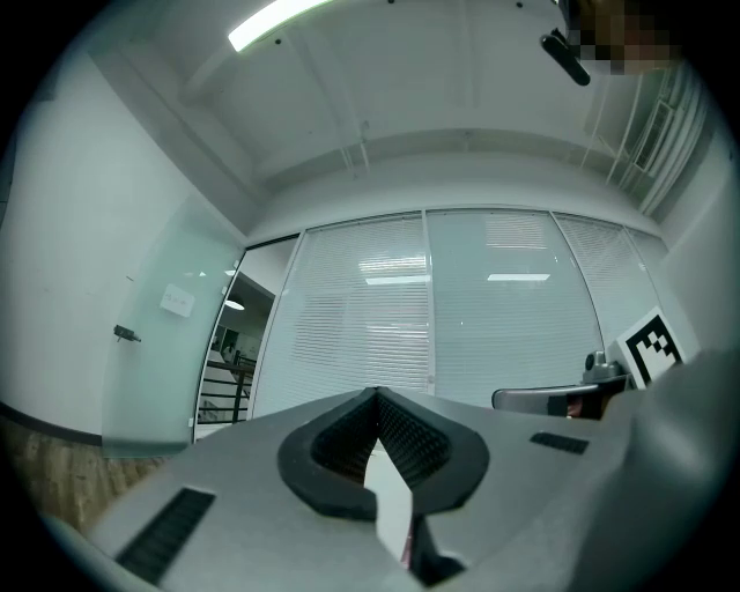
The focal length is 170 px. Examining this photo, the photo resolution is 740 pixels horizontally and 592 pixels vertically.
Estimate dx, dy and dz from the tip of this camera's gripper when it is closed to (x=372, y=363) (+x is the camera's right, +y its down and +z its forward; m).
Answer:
(-0.003, 0.294, 0.774)

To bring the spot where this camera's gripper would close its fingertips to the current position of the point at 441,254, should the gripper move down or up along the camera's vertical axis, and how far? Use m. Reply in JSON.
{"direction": "up", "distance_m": 0.327}

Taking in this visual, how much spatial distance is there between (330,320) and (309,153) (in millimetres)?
1991

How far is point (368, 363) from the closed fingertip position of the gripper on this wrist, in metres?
0.835

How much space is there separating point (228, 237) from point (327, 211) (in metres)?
1.149

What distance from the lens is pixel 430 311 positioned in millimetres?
922

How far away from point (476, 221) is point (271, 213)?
7.384 feet

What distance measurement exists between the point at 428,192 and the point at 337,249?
3.013 feet

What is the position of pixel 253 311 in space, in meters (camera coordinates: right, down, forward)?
(-2.997, 0.353, 3.926)

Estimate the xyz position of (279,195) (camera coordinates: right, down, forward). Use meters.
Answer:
(-1.315, -1.447, 2.098)

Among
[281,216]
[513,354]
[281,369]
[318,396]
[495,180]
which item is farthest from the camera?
[281,216]

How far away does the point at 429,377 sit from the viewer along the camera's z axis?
77.7cm

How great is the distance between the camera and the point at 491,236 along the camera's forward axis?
1002mm

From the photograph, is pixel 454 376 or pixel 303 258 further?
pixel 303 258

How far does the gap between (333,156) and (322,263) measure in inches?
59.77

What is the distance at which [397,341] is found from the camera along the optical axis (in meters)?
0.905

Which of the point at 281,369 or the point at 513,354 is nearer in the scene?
the point at 513,354

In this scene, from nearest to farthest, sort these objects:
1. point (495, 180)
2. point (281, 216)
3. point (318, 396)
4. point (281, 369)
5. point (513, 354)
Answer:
point (513, 354)
point (318, 396)
point (281, 369)
point (495, 180)
point (281, 216)

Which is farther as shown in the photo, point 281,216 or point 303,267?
point 281,216

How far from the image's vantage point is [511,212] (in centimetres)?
103.3

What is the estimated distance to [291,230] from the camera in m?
1.547

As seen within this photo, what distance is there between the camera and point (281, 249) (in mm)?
1774

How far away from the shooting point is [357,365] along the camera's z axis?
89.5 cm

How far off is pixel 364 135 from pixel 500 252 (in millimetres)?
1733

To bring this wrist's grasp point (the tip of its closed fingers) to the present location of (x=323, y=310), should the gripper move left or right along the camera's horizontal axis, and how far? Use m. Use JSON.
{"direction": "left", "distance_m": 0.324}

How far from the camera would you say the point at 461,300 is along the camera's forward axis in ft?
2.947

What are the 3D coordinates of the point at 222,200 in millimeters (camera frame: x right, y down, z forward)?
(-1672, -1091, 1445)
